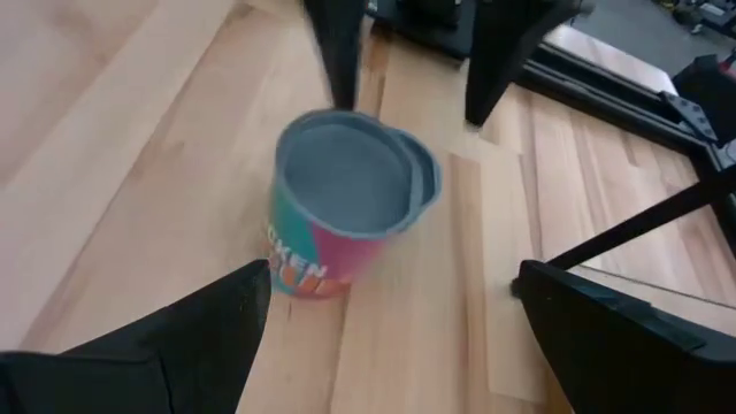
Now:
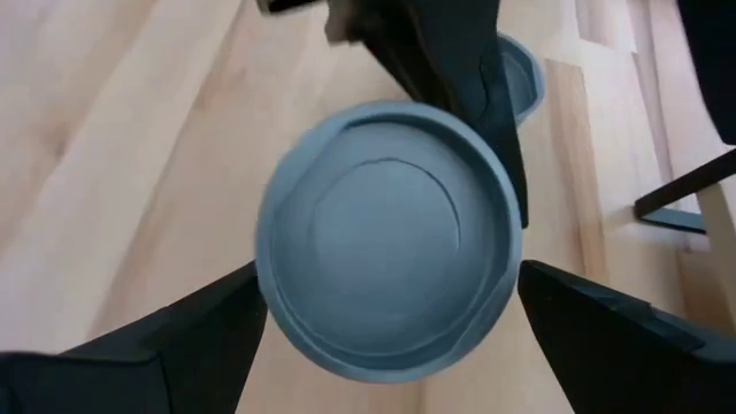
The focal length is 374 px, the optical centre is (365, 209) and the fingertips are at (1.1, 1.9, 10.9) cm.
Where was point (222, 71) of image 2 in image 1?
[163, 140]
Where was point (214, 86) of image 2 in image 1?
[153, 154]
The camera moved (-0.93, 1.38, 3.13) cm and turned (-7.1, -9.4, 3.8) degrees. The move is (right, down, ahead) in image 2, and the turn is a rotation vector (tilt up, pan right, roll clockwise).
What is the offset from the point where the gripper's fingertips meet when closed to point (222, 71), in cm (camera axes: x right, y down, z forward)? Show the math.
In image 1: (163, 140)
Lens distortion: small
Without the rotation = (163, 140) rotated by (7.1, 9.4, -3.8) degrees = (227, 109)
Disparity in y = 109 - 71 = 38 px
Pixels from centre = 109 - 209 = -100 px
Depth = (focal length * move down - pixels from centre * move ahead) / disparity = (374 * 1.38 - (-100) * 3.13) / 38 = (516.12 - (-313)) / 38 = 829.12 / 38 = 21.8 cm
Right of the camera = (x - centre x) * depth / focal length = (222 - 365) * 21.8 / 374 = -8.3 cm
Down from the camera = (y - centre y) * depth / focal length = (71 - 209) * 21.8 / 374 = -8.0 cm
From the fingertips = (right, down, depth) - fingertips = (-8.3, -8.0, 21.8) - (1.1, 1.9, 10.9) = (-9.4, -9.9, 10.9) cm
Would closing now pinch that exact spot? no
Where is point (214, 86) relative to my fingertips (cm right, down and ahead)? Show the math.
In image 1: (153, 154)
Lens distortion: small
Without the rotation = (153, 154) rotated by (7.1, 9.4, -3.8) degrees = (220, 123)
Disparity in y = 123 - 86 = 37 px
Pixels from centre = 123 - 209 = -86 px
Depth = (focal length * move down - pixels from centre * move ahead) / disparity = (374 * 1.38 - (-86) * 3.13) / 37 = (516.12 - (-269.18)) / 37 = 785.3 / 37 = 21.2 cm
Right of the camera = (x - centre x) * depth / focal length = (214 - 365) * 21.2 / 374 = -8.6 cm
Down from the camera = (y - centre y) * depth / focal length = (86 - 209) * 21.2 / 374 = -7.0 cm
From the fingertips = (right, down, depth) - fingertips = (-8.6, -7.0, 21.2) - (1.1, 1.9, 10.9) = (-9.7, -8.9, 10.3) cm
Would closing now pinch that exact spot? no
